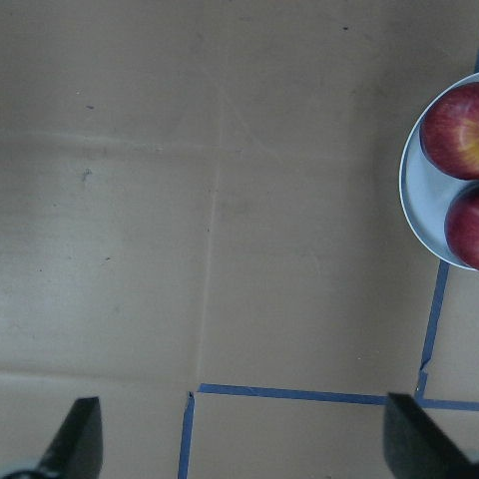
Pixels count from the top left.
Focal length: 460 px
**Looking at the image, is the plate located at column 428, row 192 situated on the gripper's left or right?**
right

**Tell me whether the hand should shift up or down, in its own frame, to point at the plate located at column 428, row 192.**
up

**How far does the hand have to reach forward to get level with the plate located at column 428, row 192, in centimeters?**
about 28.7 cm

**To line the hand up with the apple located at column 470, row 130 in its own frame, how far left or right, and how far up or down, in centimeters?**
right: 19.3 cm / up: 12.3 cm

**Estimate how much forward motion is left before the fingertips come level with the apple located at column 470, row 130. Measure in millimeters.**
about 216 mm

